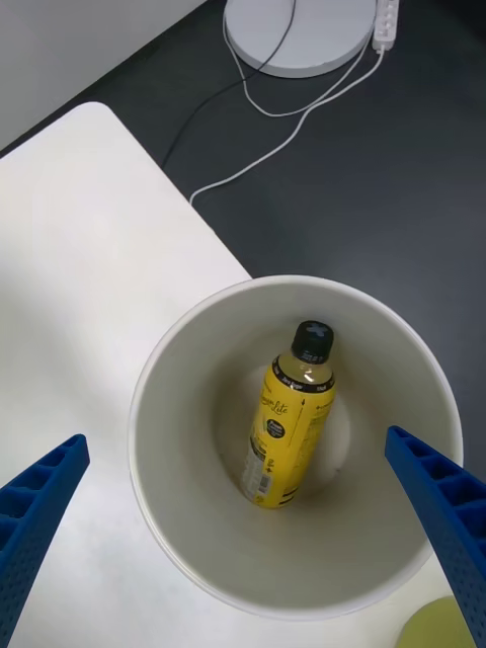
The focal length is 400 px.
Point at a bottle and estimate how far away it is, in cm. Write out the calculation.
Position in the image: (296, 397)
Edges: (259, 406), (322, 423)
Apparent size = sqrt((322 - 259)^2 + (423 - 406)^2) = 65 px
Real size: about 5.6 cm
Depth = focal length * real size / apparent size = 400 * 5.6 / 65 = 34.5 cm
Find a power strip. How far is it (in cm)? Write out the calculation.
Position in the image: (387, 14)
Edges: (374, 23), (395, 26)
Apparent size = sqrt((395 - 374)^2 + (26 - 23)^2) = 21 px
Real size: about 7.6 cm
Depth = focal length * real size / apparent size = 400 * 7.6 / 21 = 144.8 cm
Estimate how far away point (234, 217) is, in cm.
134.9
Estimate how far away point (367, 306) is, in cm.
26.5
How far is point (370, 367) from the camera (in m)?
0.34
